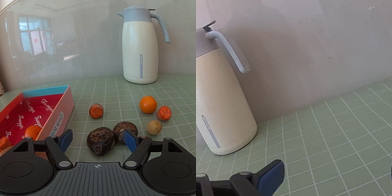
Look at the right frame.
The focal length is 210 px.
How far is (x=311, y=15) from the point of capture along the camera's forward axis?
473 mm

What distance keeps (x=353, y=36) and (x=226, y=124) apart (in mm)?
364

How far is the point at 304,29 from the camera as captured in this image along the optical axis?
48.2 centimetres

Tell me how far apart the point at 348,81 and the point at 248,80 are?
256mm

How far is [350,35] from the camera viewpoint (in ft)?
1.608

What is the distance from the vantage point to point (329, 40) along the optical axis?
49.2 cm

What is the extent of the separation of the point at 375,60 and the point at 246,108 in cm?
34.6

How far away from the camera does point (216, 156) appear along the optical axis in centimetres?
43.7

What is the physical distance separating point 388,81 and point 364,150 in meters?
0.275

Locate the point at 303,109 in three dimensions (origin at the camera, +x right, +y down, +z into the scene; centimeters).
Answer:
(2.3, 2.8, 49.1)

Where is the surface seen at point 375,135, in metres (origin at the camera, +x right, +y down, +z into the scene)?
(0.130, 0.060, 0.308)

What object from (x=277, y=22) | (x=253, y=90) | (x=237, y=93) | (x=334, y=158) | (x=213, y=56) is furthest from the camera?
(x=253, y=90)

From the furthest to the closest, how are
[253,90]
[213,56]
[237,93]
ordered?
1. [253,90]
2. [237,93]
3. [213,56]

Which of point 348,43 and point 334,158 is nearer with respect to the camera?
point 334,158

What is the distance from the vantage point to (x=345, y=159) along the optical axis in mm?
284

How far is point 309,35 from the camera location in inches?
19.18

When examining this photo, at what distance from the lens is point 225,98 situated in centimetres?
40.2

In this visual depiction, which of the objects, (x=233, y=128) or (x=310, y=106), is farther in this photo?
(x=310, y=106)

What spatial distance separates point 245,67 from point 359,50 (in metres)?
0.288

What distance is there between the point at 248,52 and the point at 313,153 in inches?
11.63

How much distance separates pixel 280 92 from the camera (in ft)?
1.715

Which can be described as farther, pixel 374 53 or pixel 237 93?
pixel 374 53

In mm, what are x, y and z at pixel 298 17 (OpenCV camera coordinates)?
(4, -195, 473)
